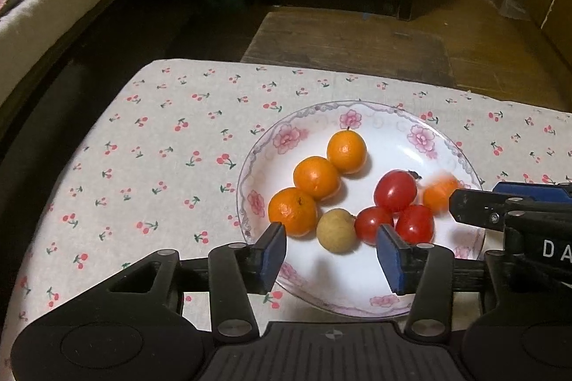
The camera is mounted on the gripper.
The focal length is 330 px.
To bring the white flowered plate at pixel [350, 284] to the cherry-print cloth at pixel [150, 181], is the motion to the right or to the left in the image?
Options: right | left
Answer: left
Versus the small tan fruit at pixel [335, 228], is the cherry-print cloth at pixel [150, 181] further right or further left in the image?
Options: right | left
Answer: left
For the white flowered plate at pixel [350, 284] to reach the cherry-print cloth at pixel [150, 181], which vertical direction in the image does it need to move?
Options: down | up
Answer: up
is the small tan fruit at pixel [335, 228] too wide for a gripper opening of 5 centimeters?
Options: No | Yes
Answer: No
